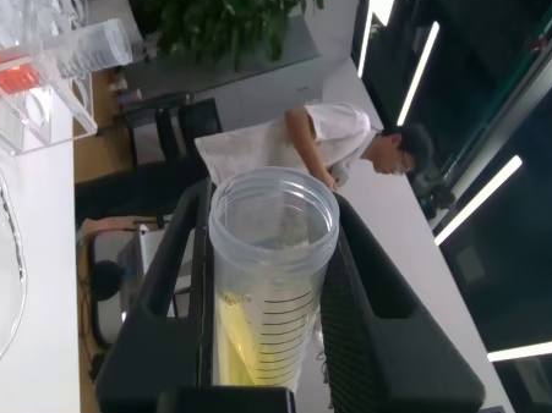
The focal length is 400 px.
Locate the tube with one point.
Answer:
(269,285)

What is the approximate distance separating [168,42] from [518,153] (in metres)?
3.14

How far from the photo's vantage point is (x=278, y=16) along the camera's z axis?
2716 millimetres

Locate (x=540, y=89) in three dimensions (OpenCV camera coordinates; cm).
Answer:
(198.5, -88.2, 324.1)

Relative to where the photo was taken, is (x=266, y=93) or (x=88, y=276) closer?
(x=88, y=276)

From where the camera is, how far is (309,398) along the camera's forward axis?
9.235ft

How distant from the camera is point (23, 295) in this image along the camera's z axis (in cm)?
27.3

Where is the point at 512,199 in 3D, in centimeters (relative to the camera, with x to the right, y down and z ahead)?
(217.6, -5.9, 393.0)

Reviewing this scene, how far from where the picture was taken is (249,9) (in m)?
2.58

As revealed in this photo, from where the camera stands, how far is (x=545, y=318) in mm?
3961

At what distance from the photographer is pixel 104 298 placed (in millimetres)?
1809

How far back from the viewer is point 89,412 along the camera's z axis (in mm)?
1543

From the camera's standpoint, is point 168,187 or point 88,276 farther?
point 88,276

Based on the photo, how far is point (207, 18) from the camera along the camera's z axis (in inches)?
103.33

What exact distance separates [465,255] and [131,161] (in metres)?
3.70

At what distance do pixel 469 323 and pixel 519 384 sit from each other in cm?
198.4

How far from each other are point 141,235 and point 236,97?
1779 mm

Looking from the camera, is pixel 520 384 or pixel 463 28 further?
pixel 520 384
